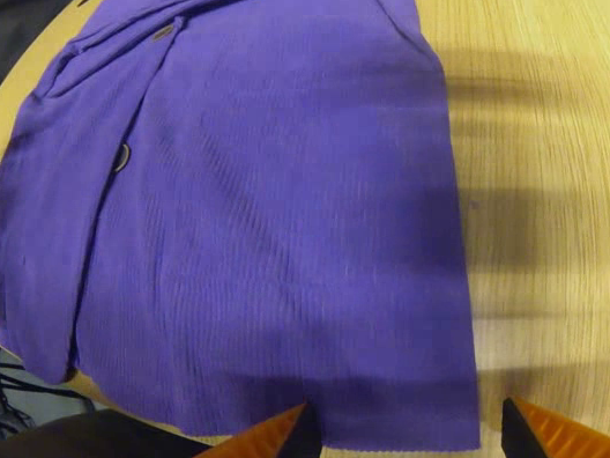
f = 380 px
**Of point x=411, y=235 and point x=275, y=73, which is a longer way from the camera?**
Point x=275, y=73, I'd say.

**dist point x=121, y=85 to point x=411, y=235 (inches)?**
I'd say 9.0 in.

**Which is nearest the camera out of point x=456, y=255 and point x=121, y=85?**
Point x=456, y=255 is closest.

